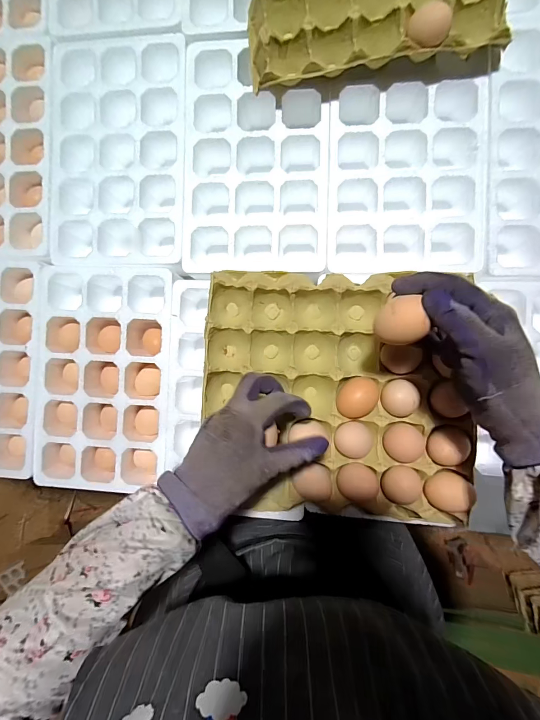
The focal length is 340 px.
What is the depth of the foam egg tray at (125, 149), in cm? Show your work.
Opposite edges: (117, 37), (117, 263)
Physical span ~ 31.6 cm
Span in pixels = 263 - 37 = 226 px
Distance from the camera = focal length * physical span / span in pixels = 340 * 31.6 / 226 = 47.5 cm
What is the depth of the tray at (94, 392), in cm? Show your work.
Opposite edges: (106, 266), (97, 491)
Physical span ~ 31.7 cm
Span in pixels = sqrt((106 - 97)**2 + (491 - 266)**2) = 225 px
Distance from the camera = focal length * physical span / span in pixels = 340 * 31.7 / 225 = 47.9 cm
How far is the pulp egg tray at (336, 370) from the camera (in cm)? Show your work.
Opposite edges: (201, 419), (472, 419)
Physical span ~ 31.2 cm
Span in pixels = 472 - 201 = 271 px
Distance from the camera = focal length * physical span / span in pixels = 340 * 31.2 / 271 = 39.1 cm
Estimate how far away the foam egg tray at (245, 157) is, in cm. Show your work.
Opposite edges: (243, 40), (239, 270)
Physical span ~ 30.8 cm
Span in pixels = sqrt((243 - 239)**2 + (270 - 40)**2) = 230 px
Distance from the camera = focal length * physical span / span in pixels = 340 * 30.8 / 230 = 45.5 cm
